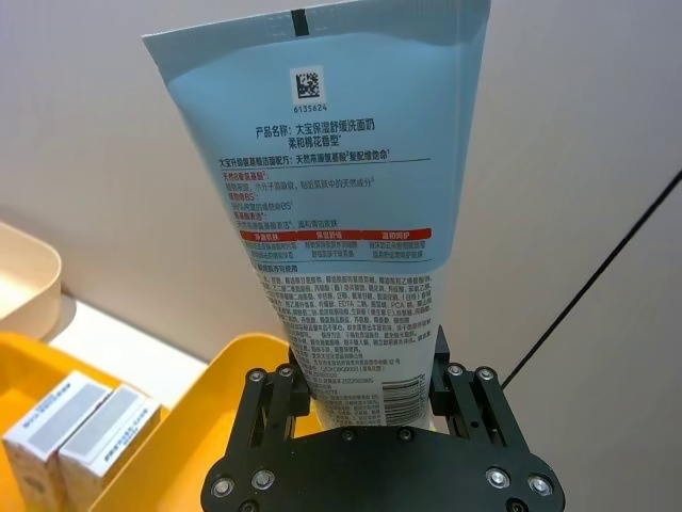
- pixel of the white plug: Not in this picture.
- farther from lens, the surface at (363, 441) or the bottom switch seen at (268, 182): Can't see any bottom switch.
- camera range to the light blue tube seen at (330, 171): 97 mm.
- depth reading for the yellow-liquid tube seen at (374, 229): Yellow-liquid tube not visible.
